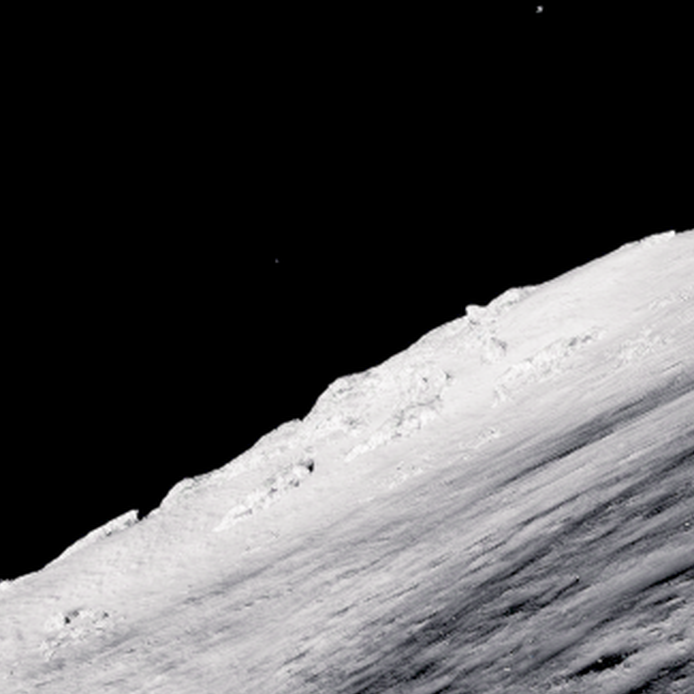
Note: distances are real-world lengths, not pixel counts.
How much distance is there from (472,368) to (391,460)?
52.9 feet

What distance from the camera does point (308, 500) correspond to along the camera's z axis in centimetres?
6801

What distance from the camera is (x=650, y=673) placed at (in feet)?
18.1

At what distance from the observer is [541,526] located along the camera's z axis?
17750 millimetres

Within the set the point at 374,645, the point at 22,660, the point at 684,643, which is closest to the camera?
the point at 684,643

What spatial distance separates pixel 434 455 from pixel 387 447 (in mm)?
9690

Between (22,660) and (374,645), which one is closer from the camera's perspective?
(374,645)

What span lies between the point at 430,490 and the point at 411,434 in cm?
1972

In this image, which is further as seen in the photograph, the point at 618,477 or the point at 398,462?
the point at 398,462

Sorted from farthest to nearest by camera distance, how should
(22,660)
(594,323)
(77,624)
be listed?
(594,323)
(77,624)
(22,660)

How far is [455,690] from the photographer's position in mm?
8327

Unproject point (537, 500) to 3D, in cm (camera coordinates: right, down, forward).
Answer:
(642, 528, 2253)

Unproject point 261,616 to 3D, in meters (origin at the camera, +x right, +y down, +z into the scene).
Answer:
(-4.82, 15.28, 36.50)

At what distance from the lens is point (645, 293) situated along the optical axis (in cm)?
6781

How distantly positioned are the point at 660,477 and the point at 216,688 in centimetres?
2236

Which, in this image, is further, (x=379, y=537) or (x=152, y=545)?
(x=152, y=545)

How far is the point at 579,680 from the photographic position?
20.2 ft

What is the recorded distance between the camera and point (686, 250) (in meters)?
73.2

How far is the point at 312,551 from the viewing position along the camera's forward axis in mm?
49470

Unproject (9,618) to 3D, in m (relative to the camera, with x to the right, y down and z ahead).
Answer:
(-35.02, 28.22, 66.62)

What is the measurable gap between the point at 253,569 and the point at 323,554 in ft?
41.0

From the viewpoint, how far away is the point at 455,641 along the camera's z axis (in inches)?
447

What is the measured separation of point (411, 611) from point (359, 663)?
8.38ft
